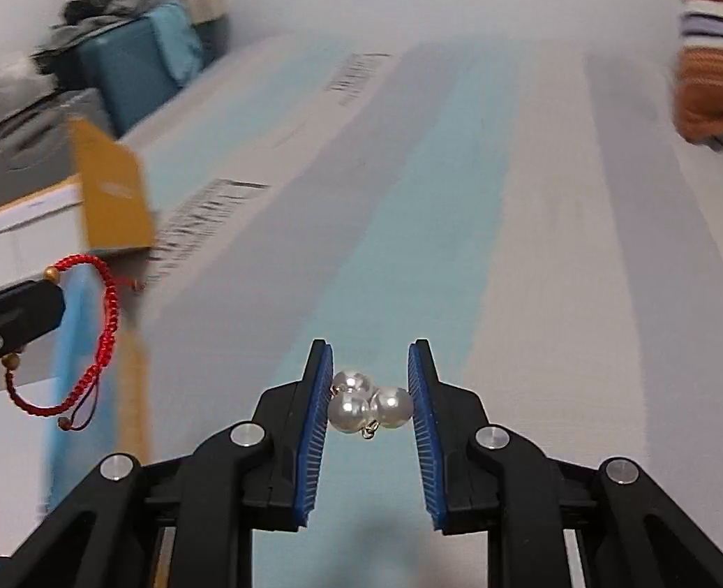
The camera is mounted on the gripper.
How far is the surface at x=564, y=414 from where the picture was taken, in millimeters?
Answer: I'd say 287 millimeters.
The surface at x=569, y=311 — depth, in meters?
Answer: 0.362 meters, roughly.
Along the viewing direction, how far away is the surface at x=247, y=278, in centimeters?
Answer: It's about 44.3 centimeters away.
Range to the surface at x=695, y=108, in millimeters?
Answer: 546 millimeters, roughly.
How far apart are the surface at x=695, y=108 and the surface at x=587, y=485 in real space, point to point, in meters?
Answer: Roughly 0.817 meters.
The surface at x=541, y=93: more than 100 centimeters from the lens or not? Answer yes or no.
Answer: no
